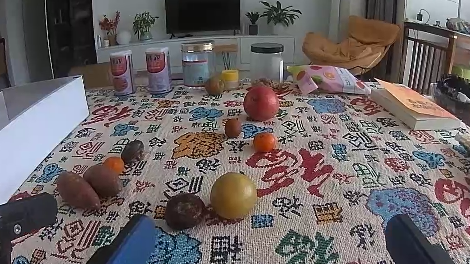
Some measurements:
Prompt: Looking from the camera, on which side of the dark brown fruit at (184,209) would you fail to find the book at (420,113), right or left?
Response: left

Prompt: Suppose the lens is sharp at the distance of the yellow-green fruit at (233,193). Is the book at (420,113) blurry from being in front of the focus or behind the focus?
Response: behind the focus

Prompt: Panning a tight window horizontally from the book at (420,113) toward the small orange at (265,141): is that a pan to the right or left?
Response: left

Prompt: Which of the small orange at (265,141) or the yellow-green fruit at (233,193) could the wrist camera touch with a longer straight move?
Response: the small orange

